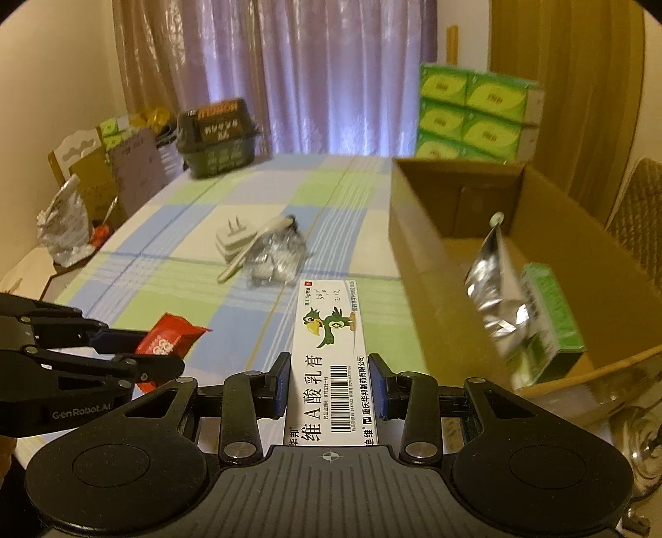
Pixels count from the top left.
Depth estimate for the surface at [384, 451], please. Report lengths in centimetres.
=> 5.8 cm.
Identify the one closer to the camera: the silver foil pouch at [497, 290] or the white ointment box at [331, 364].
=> Pretty sure it's the white ointment box.
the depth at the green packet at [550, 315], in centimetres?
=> That's 22.0 cm.
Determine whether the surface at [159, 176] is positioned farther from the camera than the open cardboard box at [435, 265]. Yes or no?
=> yes
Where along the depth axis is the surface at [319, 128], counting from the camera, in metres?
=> Its depth is about 1.487 m.
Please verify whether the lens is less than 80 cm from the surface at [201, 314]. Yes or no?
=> yes
